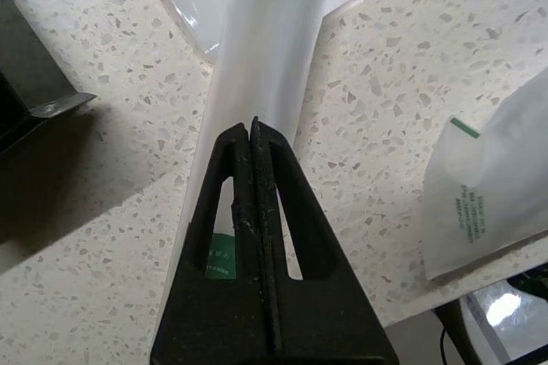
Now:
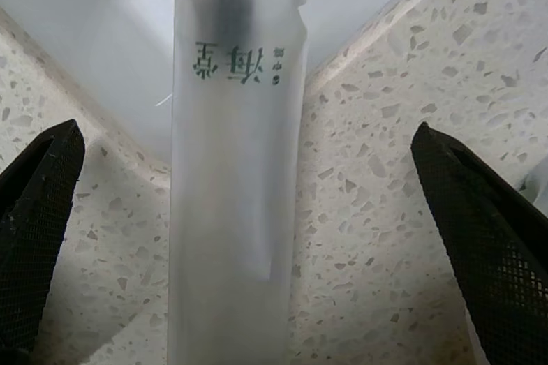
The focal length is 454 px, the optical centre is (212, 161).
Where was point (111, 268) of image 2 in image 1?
[155, 130]
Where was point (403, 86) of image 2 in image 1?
[406, 23]
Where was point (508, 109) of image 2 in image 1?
[489, 58]
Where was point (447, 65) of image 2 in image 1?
[444, 12]
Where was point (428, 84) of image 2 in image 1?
[427, 24]
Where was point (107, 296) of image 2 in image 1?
[147, 153]
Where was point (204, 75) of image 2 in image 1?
out of view
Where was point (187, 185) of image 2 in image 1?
[226, 67]
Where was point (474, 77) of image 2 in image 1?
[465, 25]
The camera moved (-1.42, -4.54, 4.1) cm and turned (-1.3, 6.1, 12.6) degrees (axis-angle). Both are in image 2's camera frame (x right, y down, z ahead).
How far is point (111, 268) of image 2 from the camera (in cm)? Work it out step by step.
Same point in image 1: (155, 130)
Lens distortion: small
Without the rotation = (155, 130) rotated by (1.3, -6.1, -12.6) degrees = (99, 138)
Disparity in y = 138 - 268 = -130 px
Pixels from centre = 138 - 161 = -23 px
Depth = (focal length * move down - pixels from centre * move ahead) / disparity = (454 * (-4.54) - (-23) * 4.1) / (-130) = (-2061.16 - (-94.3)) / (-130) = -1966.86 / (-130) = 15.1 cm
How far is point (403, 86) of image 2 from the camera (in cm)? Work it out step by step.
Same point in image 1: (406, 23)
Lens distortion: small
Without the rotation = (406, 23) rotated by (1.3, -6.1, -12.6) degrees = (318, -16)
Disparity in y = -16 - 86 = -102 px
Pixels from centre = -16 - 161 = -177 px
Depth = (focal length * move down - pixels from centre * move ahead) / disparity = (454 * (-4.54) - (-177) * 4.1) / (-102) = (-2061.16 - (-725.7)) / (-102) = -1335.46 / (-102) = 13.1 cm
